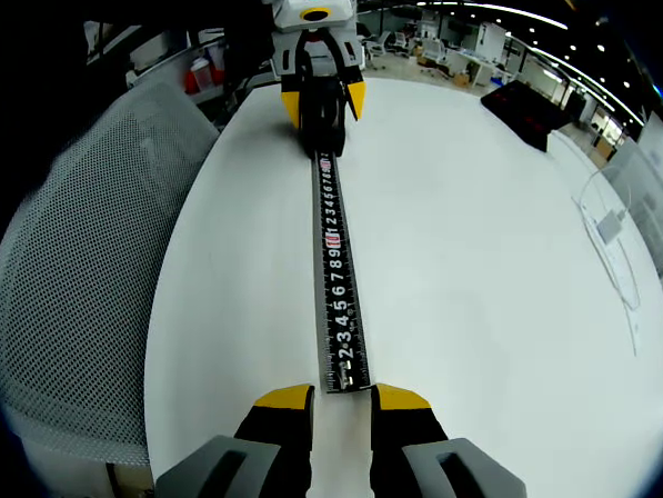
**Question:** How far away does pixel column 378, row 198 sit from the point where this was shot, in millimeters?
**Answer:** About 214 millimeters from the camera.

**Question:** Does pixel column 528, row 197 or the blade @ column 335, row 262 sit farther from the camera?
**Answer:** Pixel column 528, row 197 is further.

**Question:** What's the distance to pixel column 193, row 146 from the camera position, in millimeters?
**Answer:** The camera is 284 millimeters from pixel column 193, row 146.

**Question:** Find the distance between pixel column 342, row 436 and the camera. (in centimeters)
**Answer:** That's 11 centimeters.

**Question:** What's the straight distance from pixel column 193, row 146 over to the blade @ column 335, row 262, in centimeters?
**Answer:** Approximately 29 centimeters.

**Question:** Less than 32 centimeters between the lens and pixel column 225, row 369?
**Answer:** yes

